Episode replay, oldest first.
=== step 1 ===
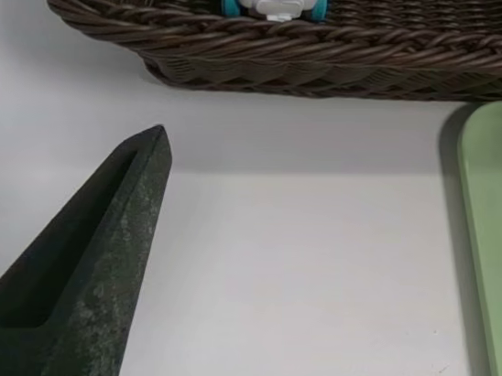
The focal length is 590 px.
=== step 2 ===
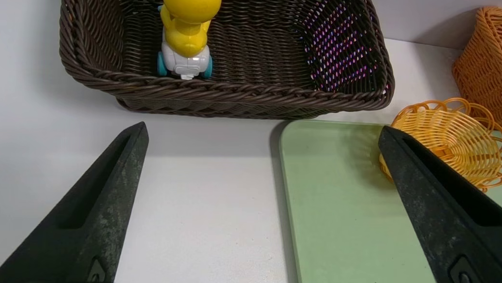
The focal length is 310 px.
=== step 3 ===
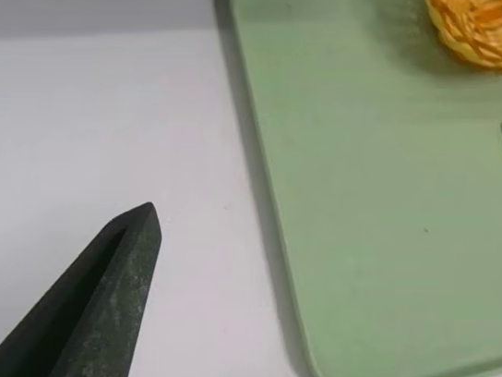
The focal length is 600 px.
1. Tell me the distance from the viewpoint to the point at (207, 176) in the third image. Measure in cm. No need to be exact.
about 33 centimeters
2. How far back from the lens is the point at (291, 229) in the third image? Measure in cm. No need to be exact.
about 32 centimeters
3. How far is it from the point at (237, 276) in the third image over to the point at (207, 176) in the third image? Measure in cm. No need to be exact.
about 6 centimeters
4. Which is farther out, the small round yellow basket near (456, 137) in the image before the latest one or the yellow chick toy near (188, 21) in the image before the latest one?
the small round yellow basket
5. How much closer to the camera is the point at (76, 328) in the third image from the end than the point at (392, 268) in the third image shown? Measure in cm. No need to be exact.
24 centimeters
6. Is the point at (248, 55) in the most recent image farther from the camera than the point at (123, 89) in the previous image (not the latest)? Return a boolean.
true
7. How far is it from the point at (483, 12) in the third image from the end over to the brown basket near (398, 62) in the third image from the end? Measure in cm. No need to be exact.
about 16 centimeters
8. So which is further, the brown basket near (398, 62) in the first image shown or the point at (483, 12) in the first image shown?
the point at (483, 12) in the first image shown
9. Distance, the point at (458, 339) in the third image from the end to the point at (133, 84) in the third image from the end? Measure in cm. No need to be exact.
about 22 centimeters
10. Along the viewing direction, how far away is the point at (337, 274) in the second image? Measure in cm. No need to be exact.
about 31 centimeters
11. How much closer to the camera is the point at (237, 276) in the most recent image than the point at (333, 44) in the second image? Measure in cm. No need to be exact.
7 centimeters
